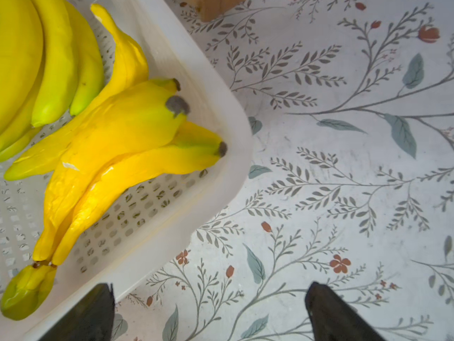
[request] Does the cloth at (389, 177) appear on the right-hand side relative to the gripper?
[reply] yes
[request] how far ahead along the gripper direction is the cloth at (389, 177)
A rough figure will do.
[reply] The cloth at (389, 177): 109 mm.
